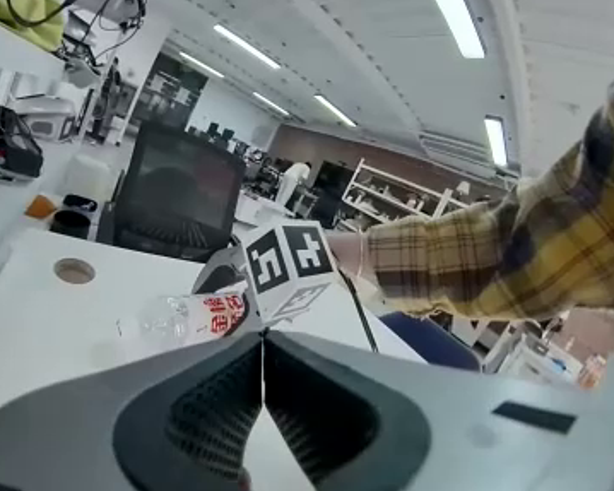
**What's the camera's distance to the point at column 31, row 298?**
0.20 m

**Now find how far the point at column 31, row 298 is from the point at column 221, row 189.**
0.90 m

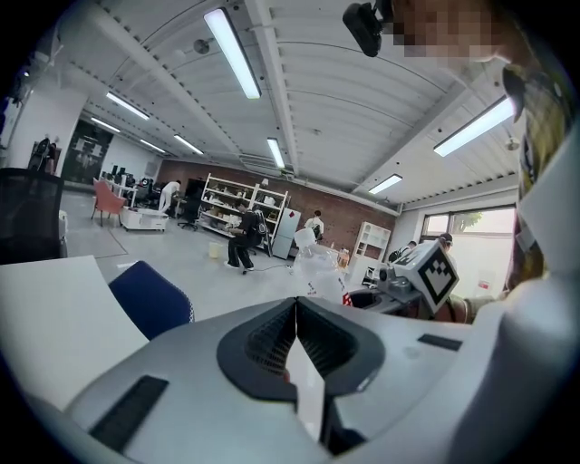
**What's the camera's distance to the point at column 371, row 243?**
4.38 m

**Now find how far the point at column 397, row 155 is from the point at column 196, row 257.**
4.00 m

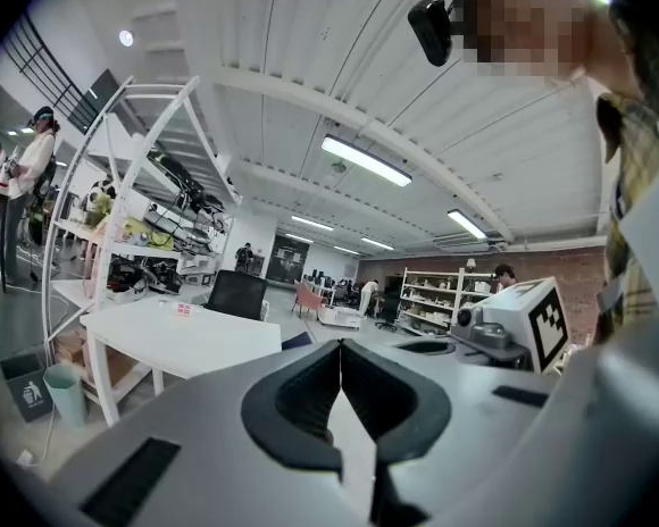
**What's the camera's distance to the point at column 368, row 98?**
1.29 m

**Now find how far the point at column 390, row 144 is from the point at column 405, row 224.**
2.72 m

